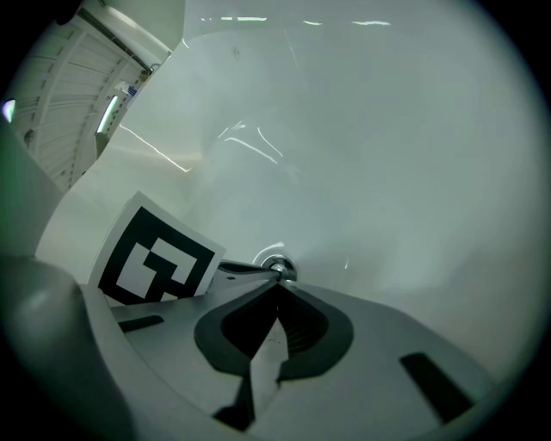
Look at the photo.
From where the camera sits, does point <258, 162> lie nearer than point <258, 220>?
no

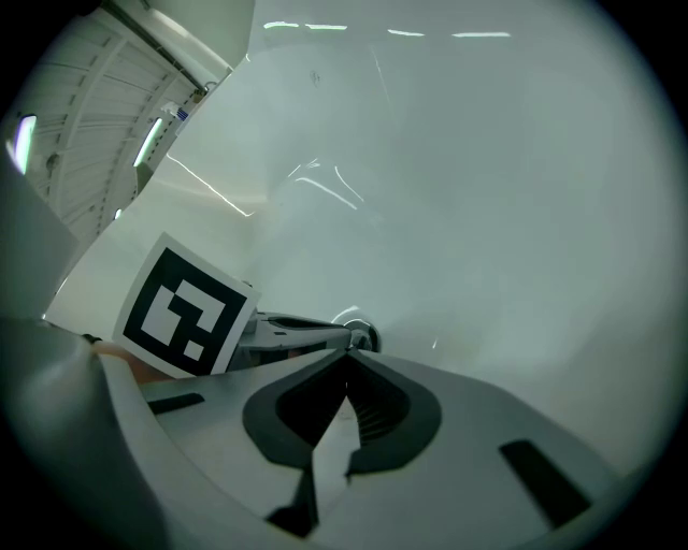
From where the camera sits, does point <416, 288> lie nearer than point <362, 234>?
yes

